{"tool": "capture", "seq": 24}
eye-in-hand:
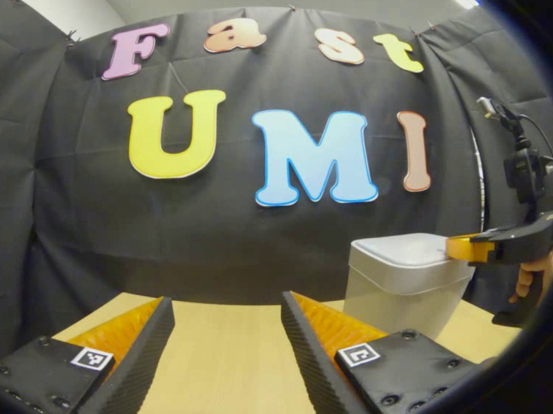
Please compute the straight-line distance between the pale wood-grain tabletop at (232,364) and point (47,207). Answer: Approx. 36 inches.
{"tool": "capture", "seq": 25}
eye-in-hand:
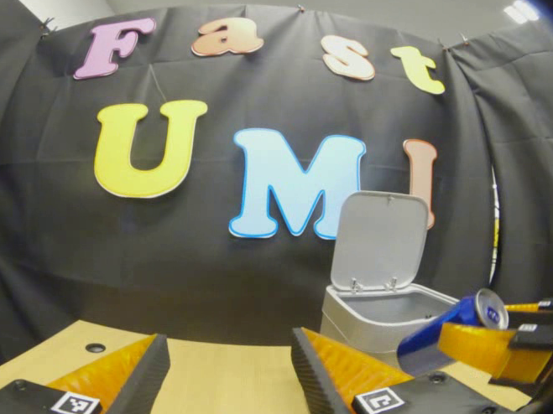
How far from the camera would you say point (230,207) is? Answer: Approx. 28 inches.
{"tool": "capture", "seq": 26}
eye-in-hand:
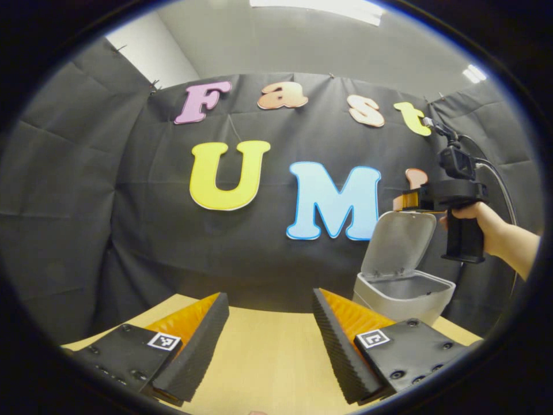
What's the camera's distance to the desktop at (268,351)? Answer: Approx. 15 inches.
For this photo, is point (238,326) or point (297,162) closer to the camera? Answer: Point (238,326).
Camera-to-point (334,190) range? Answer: Approx. 27 inches.
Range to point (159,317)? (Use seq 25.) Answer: Approx. 27 inches.
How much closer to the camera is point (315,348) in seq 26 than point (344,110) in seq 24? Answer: 13 inches.
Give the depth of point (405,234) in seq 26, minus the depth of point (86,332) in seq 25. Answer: -5 inches.
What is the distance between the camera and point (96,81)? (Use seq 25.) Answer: Approx. 27 inches.
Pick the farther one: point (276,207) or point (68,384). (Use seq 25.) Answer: Point (276,207).
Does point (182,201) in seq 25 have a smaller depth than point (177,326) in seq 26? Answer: No.
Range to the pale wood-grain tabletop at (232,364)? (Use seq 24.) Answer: Approx. 16 inches.
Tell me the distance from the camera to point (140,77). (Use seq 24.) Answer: Approx. 26 inches.
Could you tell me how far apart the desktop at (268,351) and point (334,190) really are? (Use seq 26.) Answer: Approx. 27 inches.
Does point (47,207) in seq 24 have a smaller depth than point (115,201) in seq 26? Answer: Yes.
